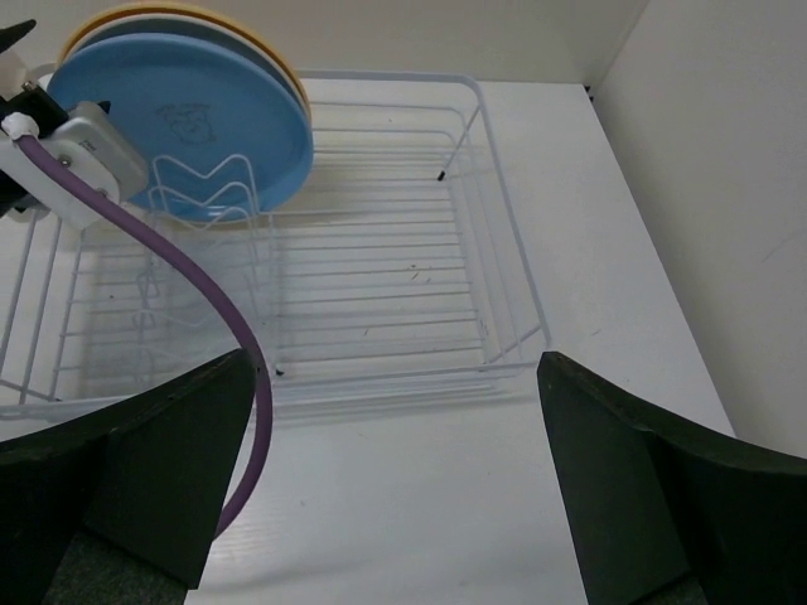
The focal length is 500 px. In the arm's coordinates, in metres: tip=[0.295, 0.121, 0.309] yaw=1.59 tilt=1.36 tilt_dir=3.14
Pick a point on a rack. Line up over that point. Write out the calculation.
Rack: at (385, 282)
Spot straight below the gripper: (370, 489)
Error right in the image ≈ 0.006 m
Error up in the image ≈ 0.197 m
Image right, in the arm's axes = (cos(yaw), sin(yaw)) = (cos(1.59), sin(1.59)) = (-0.019, 1.000)
Image up, in the arm's axes = (-sin(yaw), cos(yaw)) = (-1.000, -0.019)
Move = error right × image right + error up × image up = 0.006 × (-0.019, 1.000) + 0.197 × (-1.000, -0.019) = (-0.197, 0.002) m
Goal = tip + move = (0.295, 0.121) + (-0.197, 0.002) = (0.098, 0.123) m
Length of the move = √((-0.197)² + 0.002²) = 0.197 m
Lined up already (within 0.02 m)? 0.197 ≥ 0.02, so no
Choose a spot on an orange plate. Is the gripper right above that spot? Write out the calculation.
Orange plate: at (77, 37)
Spot straight below the gripper: (370, 489)
Error right in the image ≈ -0.228 m
Error up in the image ≈ 0.276 m
Image right, in the arm's axes = (cos(yaw), sin(yaw)) = (cos(1.59), sin(1.59)) = (-0.019, 1.000)
Image up, in the arm's axes = (-sin(yaw), cos(yaw)) = (-1.000, -0.019)
Move = error right × image right + error up × image up = -0.228 × (-0.019, 1.000) + 0.276 × (-1.000, -0.019) = (-0.272, -0.233) m
Goal = tip + move = (0.295, 0.121) + (-0.272, -0.233) = (0.023, -0.112) m
Length of the move = √((-0.272)² + (-0.233)²) = 0.358 m
Lined up (within 0.02 m)? 0.358 ≥ 0.02, so no
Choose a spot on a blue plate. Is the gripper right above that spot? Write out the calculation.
Blue plate: at (192, 101)
Spot straight below the gripper: (370, 489)
Error right in the image ≈ -0.157 m
Error up in the image ≈ 0.267 m
Image right, in the arm's axes = (cos(yaw), sin(yaw)) = (cos(1.59), sin(1.59)) = (-0.019, 1.000)
Image up, in the arm's axes = (-sin(yaw), cos(yaw)) = (-1.000, -0.019)
Move = error right × image right + error up × image up = -0.157 × (-0.019, 1.000) + 0.267 × (-1.000, -0.019) = (-0.264, -0.162) m
Goal = tip + move = (0.295, 0.121) + (-0.264, -0.162) = (0.031, -0.041) m
Length of the move = √((-0.264)² + (-0.162)²) = 0.310 m
Lined up (within 0.02 m)? 0.310 ≥ 0.02, so no
